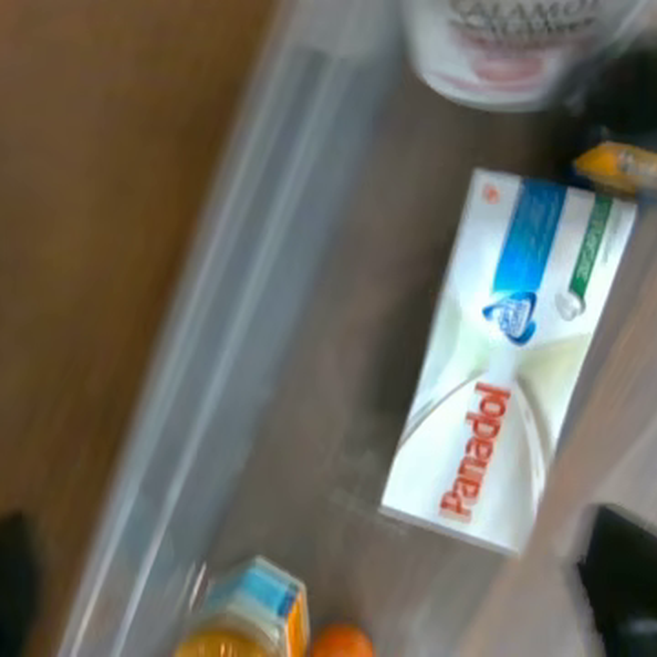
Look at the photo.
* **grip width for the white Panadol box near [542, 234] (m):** 0.049
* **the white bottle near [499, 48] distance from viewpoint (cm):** 16.0
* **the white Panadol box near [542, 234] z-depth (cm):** 19.0
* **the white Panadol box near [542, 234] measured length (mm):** 123
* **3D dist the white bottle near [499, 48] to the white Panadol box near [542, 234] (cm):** 6.0
